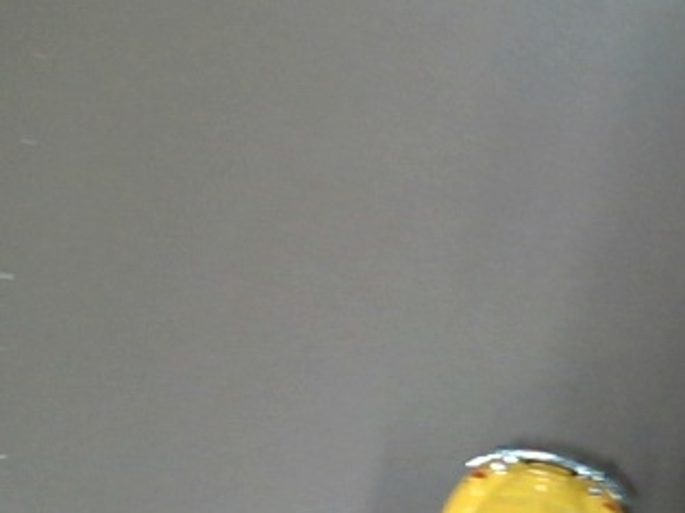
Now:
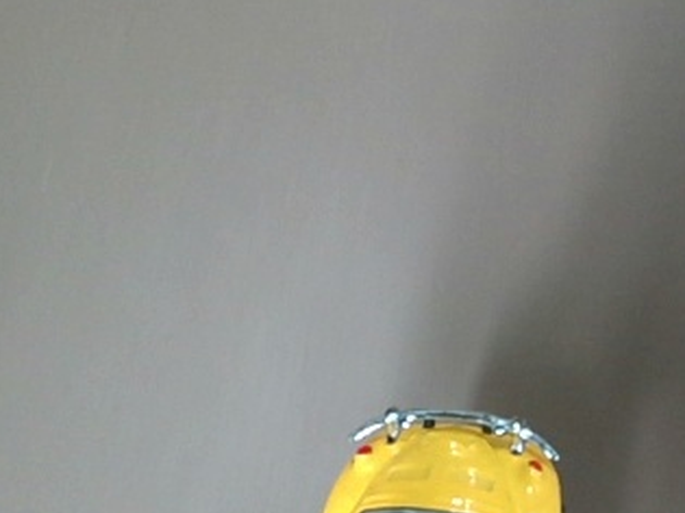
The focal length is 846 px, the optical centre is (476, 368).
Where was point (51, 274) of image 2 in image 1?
out of view
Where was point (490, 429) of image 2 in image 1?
moved
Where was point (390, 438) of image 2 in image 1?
moved
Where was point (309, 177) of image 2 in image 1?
out of view
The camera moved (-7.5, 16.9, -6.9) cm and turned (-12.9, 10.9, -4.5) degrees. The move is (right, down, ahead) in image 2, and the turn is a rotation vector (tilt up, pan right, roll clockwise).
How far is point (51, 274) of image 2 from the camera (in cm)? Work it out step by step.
In image 1: out of view, so can't triangulate
Depth by eye ≈ 29.4 cm
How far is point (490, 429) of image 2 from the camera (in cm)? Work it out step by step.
In image 1: it moved, so can't triangulate
Depth by eye ≈ 17.1 cm
